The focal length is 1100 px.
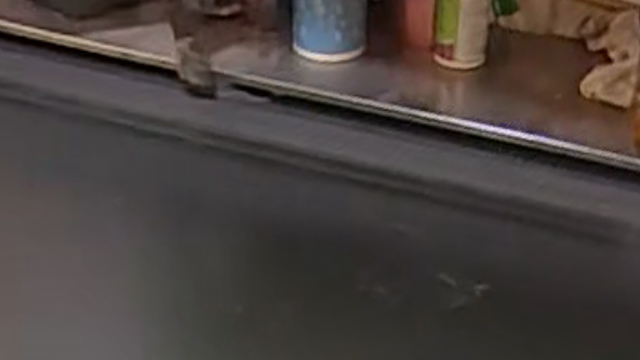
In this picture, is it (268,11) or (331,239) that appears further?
(268,11)

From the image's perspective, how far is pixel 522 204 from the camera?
91.7 cm

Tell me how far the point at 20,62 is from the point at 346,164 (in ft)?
1.179

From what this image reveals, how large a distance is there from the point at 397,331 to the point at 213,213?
0.666ft

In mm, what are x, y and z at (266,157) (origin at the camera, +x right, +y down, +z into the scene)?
(-46, -20, 972)

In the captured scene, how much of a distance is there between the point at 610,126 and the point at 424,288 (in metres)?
0.300

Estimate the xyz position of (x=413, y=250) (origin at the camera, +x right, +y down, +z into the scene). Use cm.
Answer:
(7.3, 5.4, 85.6)

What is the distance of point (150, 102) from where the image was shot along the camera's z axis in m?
1.041

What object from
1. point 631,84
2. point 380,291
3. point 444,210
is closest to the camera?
point 380,291

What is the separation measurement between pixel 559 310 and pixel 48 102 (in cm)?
51.9

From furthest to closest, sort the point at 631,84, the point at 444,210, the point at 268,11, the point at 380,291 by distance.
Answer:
the point at 268,11
the point at 631,84
the point at 444,210
the point at 380,291

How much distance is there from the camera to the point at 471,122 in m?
1.007

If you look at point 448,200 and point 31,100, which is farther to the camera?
point 31,100

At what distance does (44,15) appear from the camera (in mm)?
1115

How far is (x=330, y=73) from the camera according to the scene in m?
1.066

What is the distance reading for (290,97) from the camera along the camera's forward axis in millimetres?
1040

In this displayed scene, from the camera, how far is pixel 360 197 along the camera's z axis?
2.986 ft

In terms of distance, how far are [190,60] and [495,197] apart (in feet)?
1.029

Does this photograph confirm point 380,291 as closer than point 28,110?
Yes

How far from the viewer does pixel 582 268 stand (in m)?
0.839

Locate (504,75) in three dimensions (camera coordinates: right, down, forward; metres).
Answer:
(0.179, -0.102, 1.060)

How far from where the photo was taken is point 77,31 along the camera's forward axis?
111.1cm

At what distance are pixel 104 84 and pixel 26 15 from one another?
12.3cm
